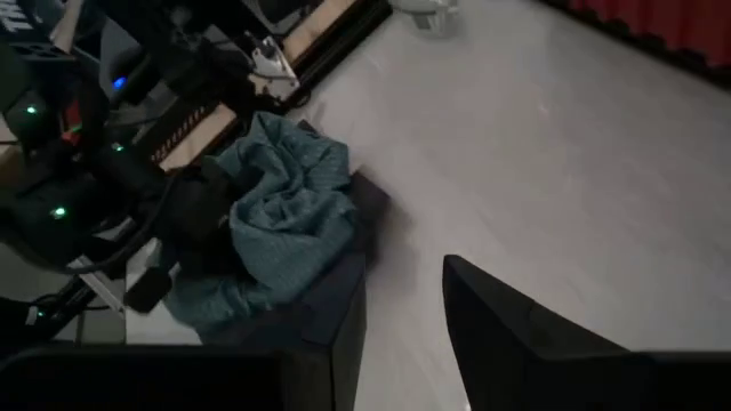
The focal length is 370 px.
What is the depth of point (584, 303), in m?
0.28
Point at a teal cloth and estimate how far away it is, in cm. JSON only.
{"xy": [292, 216], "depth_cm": 33.3}
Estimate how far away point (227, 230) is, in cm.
34.1
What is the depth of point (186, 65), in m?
0.47
